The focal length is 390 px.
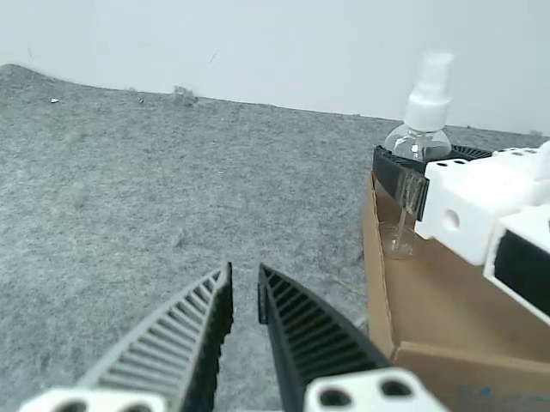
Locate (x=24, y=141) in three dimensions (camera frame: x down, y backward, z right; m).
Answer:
(-0.081, -0.441, -0.284)

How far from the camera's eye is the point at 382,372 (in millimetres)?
78

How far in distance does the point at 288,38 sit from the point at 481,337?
0.410 m

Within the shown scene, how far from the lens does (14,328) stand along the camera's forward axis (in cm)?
25.6

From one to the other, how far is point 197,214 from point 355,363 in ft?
0.979

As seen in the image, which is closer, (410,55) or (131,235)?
(131,235)

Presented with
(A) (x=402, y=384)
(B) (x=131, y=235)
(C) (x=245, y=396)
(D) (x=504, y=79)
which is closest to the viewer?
(A) (x=402, y=384)

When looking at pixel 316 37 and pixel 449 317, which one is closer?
pixel 449 317

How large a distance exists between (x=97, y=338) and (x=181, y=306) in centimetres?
18.4

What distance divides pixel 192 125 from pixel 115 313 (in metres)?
0.275

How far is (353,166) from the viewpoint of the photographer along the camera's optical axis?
0.436 meters

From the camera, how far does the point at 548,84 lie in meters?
0.469

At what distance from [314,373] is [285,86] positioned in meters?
0.504

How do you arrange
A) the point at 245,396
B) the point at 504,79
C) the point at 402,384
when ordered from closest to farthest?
1. the point at 402,384
2. the point at 245,396
3. the point at 504,79

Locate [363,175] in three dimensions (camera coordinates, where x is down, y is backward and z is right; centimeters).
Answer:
(-4.0, -42.3, 9.6)

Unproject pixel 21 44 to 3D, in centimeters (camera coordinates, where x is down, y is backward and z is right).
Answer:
(-25.2, -58.0, -38.0)

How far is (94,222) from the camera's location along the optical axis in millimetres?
350

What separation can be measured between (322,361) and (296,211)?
296 millimetres

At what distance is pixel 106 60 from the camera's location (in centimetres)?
56.6

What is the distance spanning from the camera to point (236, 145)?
1.503 feet

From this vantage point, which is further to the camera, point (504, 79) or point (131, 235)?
point (504, 79)

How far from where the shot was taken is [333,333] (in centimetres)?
9.6

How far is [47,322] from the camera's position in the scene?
26.3 cm
